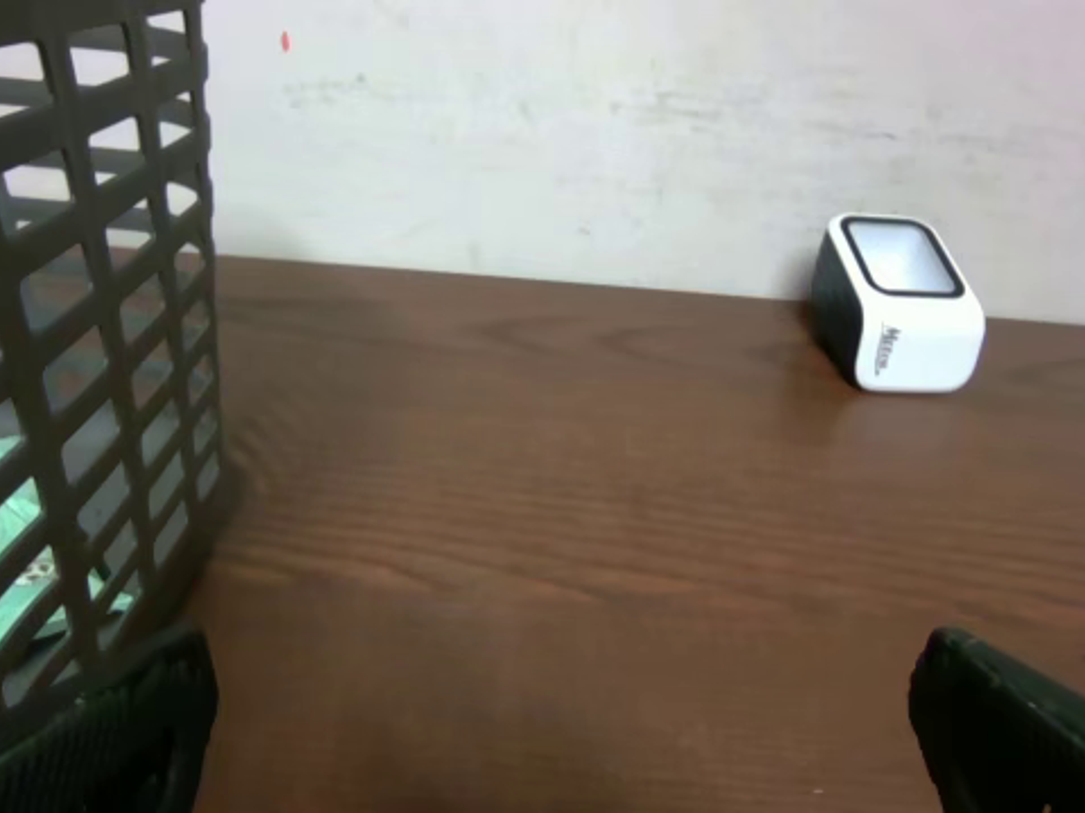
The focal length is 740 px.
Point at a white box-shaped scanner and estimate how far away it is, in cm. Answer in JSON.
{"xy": [893, 296], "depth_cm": 48.0}
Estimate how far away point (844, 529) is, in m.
0.379
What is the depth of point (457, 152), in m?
0.564
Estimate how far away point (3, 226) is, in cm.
15.3
